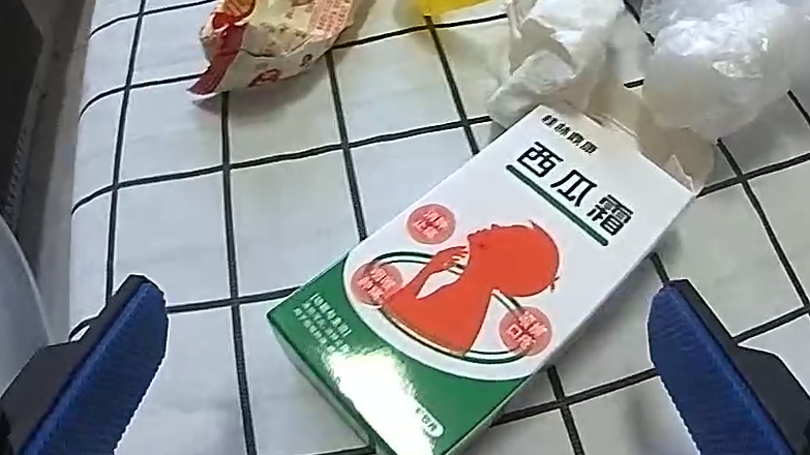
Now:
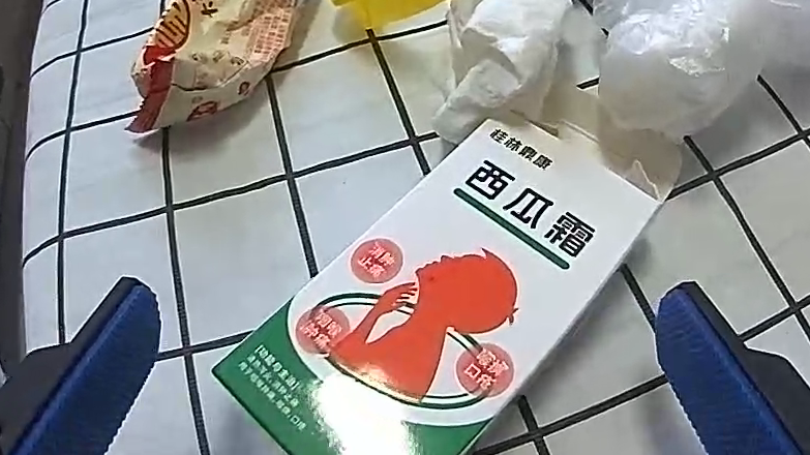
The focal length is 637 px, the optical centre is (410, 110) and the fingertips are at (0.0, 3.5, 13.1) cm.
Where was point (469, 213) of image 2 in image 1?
[519, 187]
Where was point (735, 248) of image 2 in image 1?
[756, 247]
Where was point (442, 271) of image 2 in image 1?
[491, 238]
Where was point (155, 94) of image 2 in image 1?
[222, 57]
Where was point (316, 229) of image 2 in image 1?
[367, 197]
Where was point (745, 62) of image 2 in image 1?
[780, 72]
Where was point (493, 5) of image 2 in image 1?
[553, 1]
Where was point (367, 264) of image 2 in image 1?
[422, 226]
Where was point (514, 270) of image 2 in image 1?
[558, 243]
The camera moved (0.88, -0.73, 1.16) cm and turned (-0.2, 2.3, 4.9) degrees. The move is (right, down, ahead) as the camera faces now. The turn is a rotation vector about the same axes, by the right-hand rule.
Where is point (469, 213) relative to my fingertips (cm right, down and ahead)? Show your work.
In image 1: (519, 187)
Lens distortion: small
With the camera's turn undone = (519, 187) rotated by (0.2, -2.3, -4.9) degrees = (499, 176)
Shift in y = 176 − 213 = -37 px
Pixels from centre = 176 − 110 = 66 px
Depth = (focal length × move down − pixels from centre × move ahead) ÷ shift = (637 × (-0.73) − 66 × 1.16) ÷ (-37) = (-465.01 − 76.56) ÷ (-37) = -541.57 ÷ (-37) = 14.6 cm
Right of the camera = (x − centre x) × depth ÷ focal length = (469 − 410) × 14.6 ÷ 637 = 1.4 cm
Down from the camera = (y − centre y) × depth ÷ focal length = (213 − 110) × 14.6 ÷ 637 = 2.4 cm
Offset = (right, down, depth) − fingertips = (1.4, 2.4, 14.6) − (0.0, 3.5, 13.1) = (1.4, -1.1, 1.5) cm
Would closing now pinch that exact spot? no
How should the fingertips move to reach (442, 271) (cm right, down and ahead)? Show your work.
In image 1: (491, 238)
Lens distortion: small
With the camera's turn undone = (491, 238) rotated by (0.2, -2.3, -4.9) degrees = (476, 229)
Shift in y = 229 − 271 = -42 px
Pixels from centre = 229 − 110 = 119 px
Depth = (focal length × move down − pixels from centre × move ahead) ÷ shift = (637 × (-0.73) − 119 × 1.16) ÷ (-42) = (-465.01 − 138.04) ÷ (-42) = -603.05 ÷ (-42) = 14.4 cm
Right of the camera = (x − centre x) × depth ÷ focal length = (442 − 410) × 14.4 ÷ 637 = 0.7 cm
Down from the camera = (y − centre y) × depth ÷ focal length = (271 − 110) × 14.4 ÷ 637 = 3.6 cm
Offset = (right, down, depth) − fingertips = (0.7, 3.6, 14.4) − (0.0, 3.5, 13.1) = (0.7, 0.1, 1.3) cm
Would closing now pinch that exact spot? maybe
